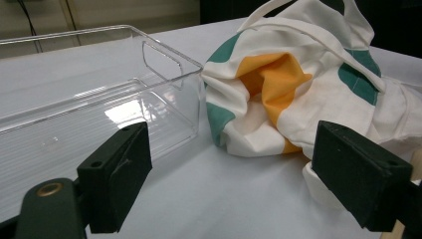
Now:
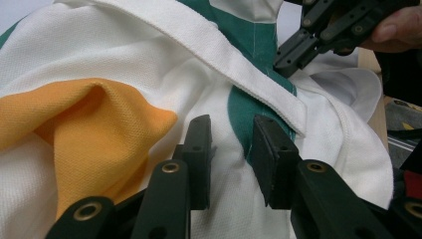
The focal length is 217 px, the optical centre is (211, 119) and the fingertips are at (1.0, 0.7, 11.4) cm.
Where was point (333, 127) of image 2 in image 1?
[400, 104]
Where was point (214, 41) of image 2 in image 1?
[335, 42]
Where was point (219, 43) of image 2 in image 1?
[337, 43]
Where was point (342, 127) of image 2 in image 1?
[407, 105]
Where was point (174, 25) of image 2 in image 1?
[316, 33]
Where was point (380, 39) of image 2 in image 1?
out of view
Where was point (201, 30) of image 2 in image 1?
[329, 37]
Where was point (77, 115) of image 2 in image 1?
[272, 66]
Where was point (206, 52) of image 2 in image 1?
[331, 45]
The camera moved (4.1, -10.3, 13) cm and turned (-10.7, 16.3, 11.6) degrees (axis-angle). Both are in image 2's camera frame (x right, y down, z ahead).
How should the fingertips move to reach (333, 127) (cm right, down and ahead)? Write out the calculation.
Same point in image 1: (400, 104)
Lens distortion: small
Corrected for the turn = (400, 104) rotated by (10.7, -16.3, -11.6) degrees = (307, 41)
Shift in y = 41 - 127 = -86 px
Pixels from centre = 41 - 119 = -78 px
Depth = (focal length × move down - pixels from centre × move ahead) / shift = (217 × (-10.3) - (-78) × 13) / (-86) = (-2235.1 - (-1014)) / (-86) = -1221.1 / (-86) = 14.2 cm
Right of the camera ≈ 8.1 cm
Down from the camera ≈ 0.6 cm
From the fingertips = (right, down, depth) - fingertips = (8.1, 0.6, 14.2) - (1.0, 0.7, 11.4) = (7.1, -0.1, 2.8) cm
Between the fingers? no
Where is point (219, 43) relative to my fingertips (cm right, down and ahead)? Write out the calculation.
Same point in image 1: (337, 43)
Lens distortion: small
Corrected for the turn = (337, 43) rotated by (10.7, -16.3, -11.6) degrees = (251, -13)
Shift in y = -13 - 43 = -56 px
Pixels from centre = -13 - 119 = -132 px
Depth = (focal length × move down - pixels from centre × move ahead) / shift = (217 × (-10.3) - (-132) × 13) / (-56) = (-2235.1 - (-1716)) / (-56) = -519.1 / (-56) = 9.3 cm
Right of the camera = (x - centre x) × depth / focal length = (219 - 211) × 9.3 / 217 = 0.3 cm
Down from the camera = (y - centre y) × depth / focal length = (43 - 119) × 9.3 / 217 = -3.3 cm
From the fingertips = (right, down, depth) - fingertips = (0.3, -3.3, 9.3) - (1.0, 0.7, 11.4) = (-0.7, -4.0, -2.1) cm
Between the fingers? no
